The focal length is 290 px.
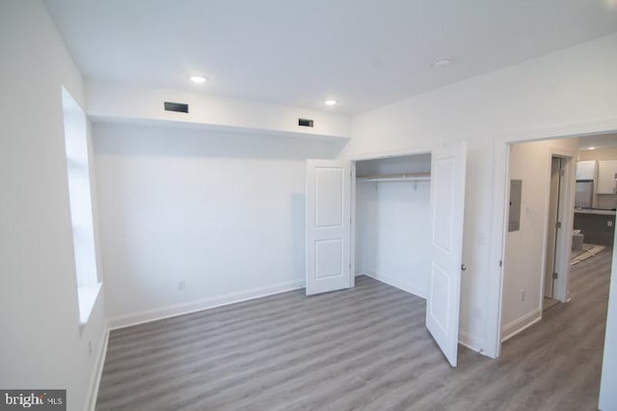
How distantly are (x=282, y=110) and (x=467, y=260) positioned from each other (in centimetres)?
289

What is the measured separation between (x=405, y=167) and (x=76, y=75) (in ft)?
13.5

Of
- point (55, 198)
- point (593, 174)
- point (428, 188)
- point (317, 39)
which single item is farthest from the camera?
point (593, 174)

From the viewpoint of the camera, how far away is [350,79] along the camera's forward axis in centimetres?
300

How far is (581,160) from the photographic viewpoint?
311 inches

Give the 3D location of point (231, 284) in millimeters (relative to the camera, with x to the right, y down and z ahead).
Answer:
(-1102, 1130, 4160)

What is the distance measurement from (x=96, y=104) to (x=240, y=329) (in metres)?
2.85

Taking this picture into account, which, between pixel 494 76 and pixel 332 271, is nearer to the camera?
pixel 494 76

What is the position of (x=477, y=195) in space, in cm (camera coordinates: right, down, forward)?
(170, -10, 291)

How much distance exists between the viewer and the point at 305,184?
465 centimetres

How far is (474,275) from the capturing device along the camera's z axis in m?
2.98

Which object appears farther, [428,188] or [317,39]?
[428,188]

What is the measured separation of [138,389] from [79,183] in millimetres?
1987

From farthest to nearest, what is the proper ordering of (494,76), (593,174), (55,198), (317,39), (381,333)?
(593,174) > (381,333) > (494,76) > (317,39) > (55,198)

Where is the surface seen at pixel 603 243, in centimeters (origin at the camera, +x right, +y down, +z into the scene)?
(783, 101, 769)

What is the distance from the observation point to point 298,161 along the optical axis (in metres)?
4.63

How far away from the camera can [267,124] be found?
384cm

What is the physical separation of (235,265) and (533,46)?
157 inches

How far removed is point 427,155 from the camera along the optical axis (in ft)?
13.8

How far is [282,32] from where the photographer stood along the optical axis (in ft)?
6.70

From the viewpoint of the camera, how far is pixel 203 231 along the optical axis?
3926mm

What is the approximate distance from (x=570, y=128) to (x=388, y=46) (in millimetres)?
1559

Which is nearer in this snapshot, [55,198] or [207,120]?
[55,198]
